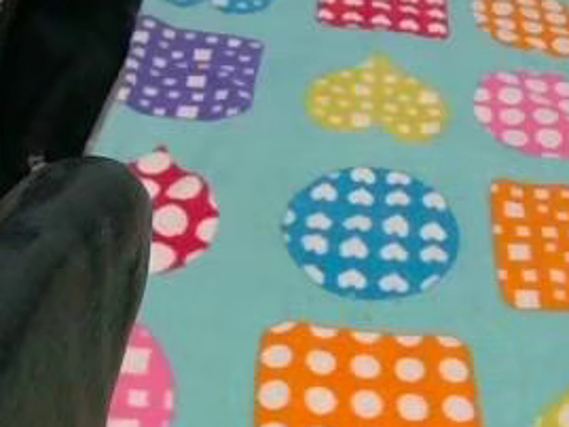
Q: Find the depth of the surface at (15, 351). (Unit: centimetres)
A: 6.7 centimetres
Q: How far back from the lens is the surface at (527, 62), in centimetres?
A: 79.4 centimetres
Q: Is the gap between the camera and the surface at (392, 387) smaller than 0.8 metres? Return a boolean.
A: true
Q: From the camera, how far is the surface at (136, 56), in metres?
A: 0.750 metres
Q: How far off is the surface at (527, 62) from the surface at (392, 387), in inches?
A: 16.1 inches
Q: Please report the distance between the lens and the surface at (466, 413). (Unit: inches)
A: 19.9 inches
